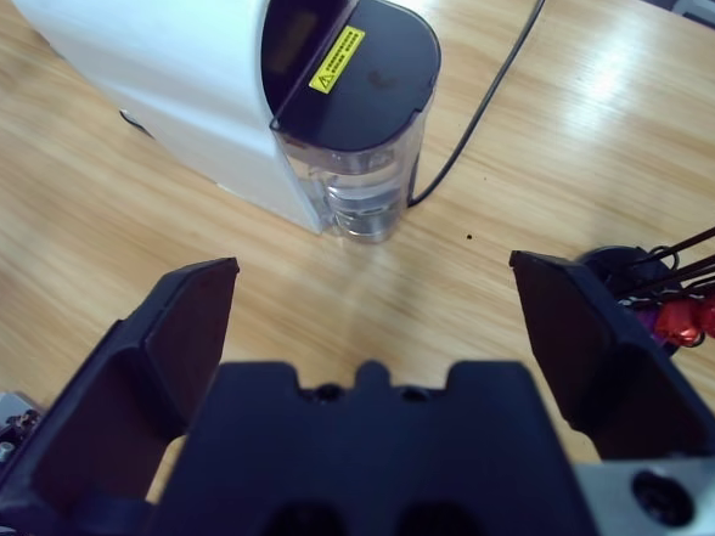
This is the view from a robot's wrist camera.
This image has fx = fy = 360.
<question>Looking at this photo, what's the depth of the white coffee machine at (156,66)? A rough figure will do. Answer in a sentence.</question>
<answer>The estimated depth of the white coffee machine at (156,66) from the camera is 8 in.</answer>
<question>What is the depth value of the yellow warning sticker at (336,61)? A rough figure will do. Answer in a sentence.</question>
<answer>The camera depth at the yellow warning sticker at (336,61) is 8 in.</answer>
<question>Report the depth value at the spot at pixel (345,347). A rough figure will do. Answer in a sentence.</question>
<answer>From the look of it, the spot at pixel (345,347) is 13 in from the camera.</answer>
